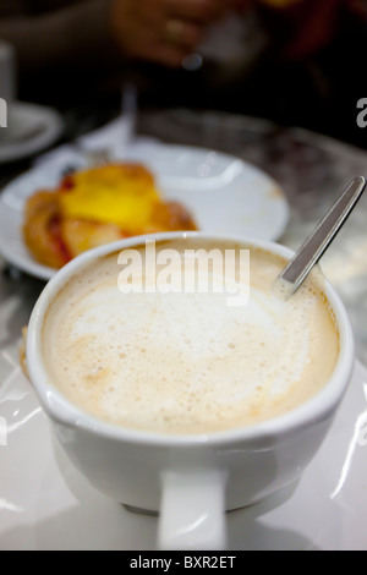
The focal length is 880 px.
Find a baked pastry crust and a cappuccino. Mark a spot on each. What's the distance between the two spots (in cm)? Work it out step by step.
Baked pastry crust: at (98, 212), depth ≈ 50.1 cm
Cappuccino: at (189, 346), depth ≈ 29.5 cm
Gap in the image plane ≈ 8.0 cm
Depth gap = 50.1 − 29.5 = 20.6 cm
Distance = √(gap in the image plane² + depth gap²) = √(8.0² + 20.6²) = 22.1 cm
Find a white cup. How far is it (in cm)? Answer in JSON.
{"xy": [189, 458], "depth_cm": 25.5}
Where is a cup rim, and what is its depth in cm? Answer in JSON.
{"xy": [179, 439], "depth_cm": 25.4}
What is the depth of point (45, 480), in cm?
30.3
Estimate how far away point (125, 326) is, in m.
0.305
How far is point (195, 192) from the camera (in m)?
0.555
